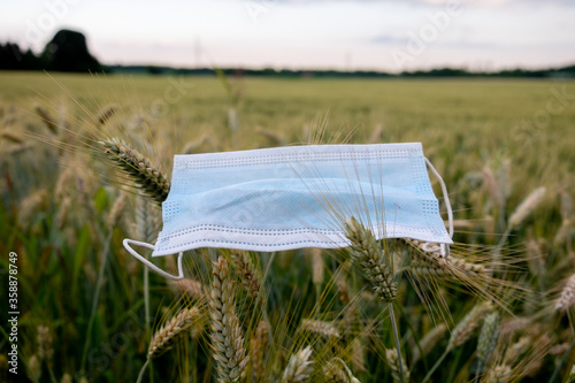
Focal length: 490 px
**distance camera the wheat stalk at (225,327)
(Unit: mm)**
255

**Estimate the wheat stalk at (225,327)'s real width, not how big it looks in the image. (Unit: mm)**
14

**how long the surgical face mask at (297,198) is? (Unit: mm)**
208

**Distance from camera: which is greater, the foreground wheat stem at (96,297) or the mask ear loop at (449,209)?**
foreground wheat stem

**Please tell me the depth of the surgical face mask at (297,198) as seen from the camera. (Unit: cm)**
31.7

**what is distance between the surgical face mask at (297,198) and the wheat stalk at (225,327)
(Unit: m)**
0.097

